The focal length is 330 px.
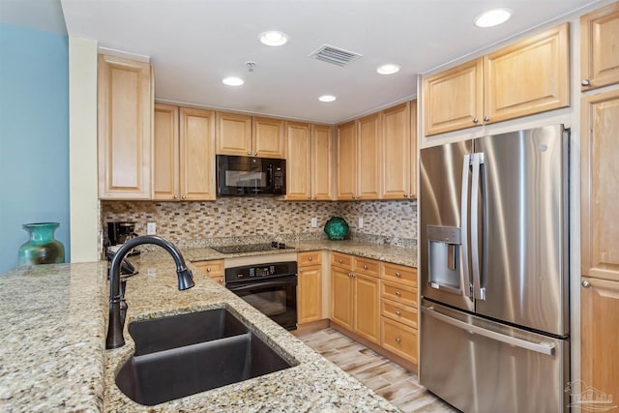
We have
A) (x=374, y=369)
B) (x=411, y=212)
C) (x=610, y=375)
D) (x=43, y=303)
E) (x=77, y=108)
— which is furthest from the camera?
(x=411, y=212)

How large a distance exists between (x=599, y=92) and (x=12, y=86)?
322 cm

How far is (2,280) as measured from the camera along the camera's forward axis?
1332 millimetres

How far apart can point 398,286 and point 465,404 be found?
90 cm

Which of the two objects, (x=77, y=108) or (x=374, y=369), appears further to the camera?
(x=374, y=369)

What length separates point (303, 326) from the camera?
3492 mm

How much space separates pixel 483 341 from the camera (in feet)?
6.34

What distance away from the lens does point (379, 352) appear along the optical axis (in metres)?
2.97

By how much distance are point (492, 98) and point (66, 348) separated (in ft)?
7.27

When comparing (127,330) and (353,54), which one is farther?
(353,54)

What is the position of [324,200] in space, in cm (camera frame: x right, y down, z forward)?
(18, -7, 409)

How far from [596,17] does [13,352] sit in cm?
241

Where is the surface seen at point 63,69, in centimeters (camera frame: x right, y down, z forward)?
(-161, -90, 219)

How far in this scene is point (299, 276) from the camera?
11.2 ft

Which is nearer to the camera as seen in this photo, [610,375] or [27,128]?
[610,375]

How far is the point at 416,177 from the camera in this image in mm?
2912

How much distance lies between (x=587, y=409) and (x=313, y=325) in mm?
2378

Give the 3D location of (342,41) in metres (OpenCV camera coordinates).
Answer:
(0.19, -0.96, 1.93)

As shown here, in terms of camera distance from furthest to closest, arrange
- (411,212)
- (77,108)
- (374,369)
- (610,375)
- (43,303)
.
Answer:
(411,212)
(374,369)
(77,108)
(610,375)
(43,303)

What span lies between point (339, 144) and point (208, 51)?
6.91ft

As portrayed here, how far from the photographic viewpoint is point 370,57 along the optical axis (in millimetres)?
2152

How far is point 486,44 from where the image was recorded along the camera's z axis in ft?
6.46

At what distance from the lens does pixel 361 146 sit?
3.57 metres
